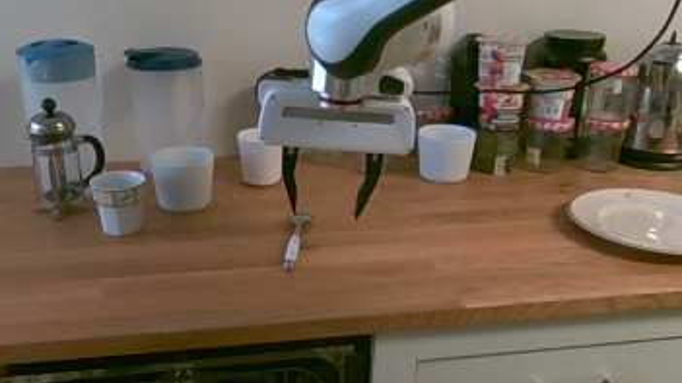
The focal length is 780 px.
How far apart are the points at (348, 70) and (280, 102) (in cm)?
18.0
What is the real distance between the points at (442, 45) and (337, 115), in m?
0.168
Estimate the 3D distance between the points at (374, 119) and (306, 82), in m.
0.097
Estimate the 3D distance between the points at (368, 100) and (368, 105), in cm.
0.9
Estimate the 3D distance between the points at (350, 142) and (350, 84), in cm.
8.6
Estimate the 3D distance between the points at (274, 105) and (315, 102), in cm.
5.1
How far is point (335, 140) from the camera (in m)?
0.989
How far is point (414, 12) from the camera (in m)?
0.731
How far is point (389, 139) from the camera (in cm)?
98.5
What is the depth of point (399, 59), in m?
0.827
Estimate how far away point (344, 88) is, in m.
0.930
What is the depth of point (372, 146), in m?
0.991
